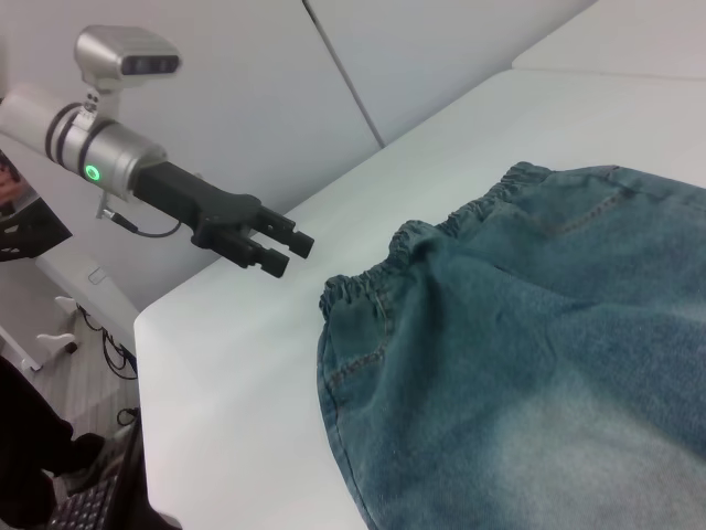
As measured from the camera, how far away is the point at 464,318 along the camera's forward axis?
496mm

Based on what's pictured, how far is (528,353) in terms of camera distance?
43.5 cm

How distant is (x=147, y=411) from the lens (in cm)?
65.9

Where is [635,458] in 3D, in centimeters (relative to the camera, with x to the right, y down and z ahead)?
(13.8, 9.7, 33.9)

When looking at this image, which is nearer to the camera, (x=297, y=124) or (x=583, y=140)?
(x=583, y=140)

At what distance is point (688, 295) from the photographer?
41.1cm

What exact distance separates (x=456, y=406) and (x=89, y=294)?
5.160 feet

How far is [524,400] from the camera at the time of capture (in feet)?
1.340

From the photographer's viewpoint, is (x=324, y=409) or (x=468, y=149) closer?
(x=324, y=409)

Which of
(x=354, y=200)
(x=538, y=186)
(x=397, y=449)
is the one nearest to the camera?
(x=397, y=449)

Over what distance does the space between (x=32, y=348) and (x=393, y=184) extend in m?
3.168

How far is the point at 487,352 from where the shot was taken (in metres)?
0.458

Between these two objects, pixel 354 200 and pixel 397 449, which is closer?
pixel 397 449

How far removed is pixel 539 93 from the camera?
814 mm

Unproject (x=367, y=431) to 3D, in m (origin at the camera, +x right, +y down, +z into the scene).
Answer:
(0.005, 0.109, 0.445)

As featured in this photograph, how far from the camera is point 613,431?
357 mm

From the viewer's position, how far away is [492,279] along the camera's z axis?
0.507m

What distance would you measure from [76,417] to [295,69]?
229.7cm

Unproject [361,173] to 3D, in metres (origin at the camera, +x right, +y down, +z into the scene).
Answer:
(0.001, -0.126, 0.908)

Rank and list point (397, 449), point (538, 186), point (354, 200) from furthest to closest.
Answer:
point (354, 200) → point (538, 186) → point (397, 449)

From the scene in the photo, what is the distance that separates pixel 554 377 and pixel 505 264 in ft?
0.456

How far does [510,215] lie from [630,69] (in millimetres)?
287

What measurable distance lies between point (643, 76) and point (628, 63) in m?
0.057
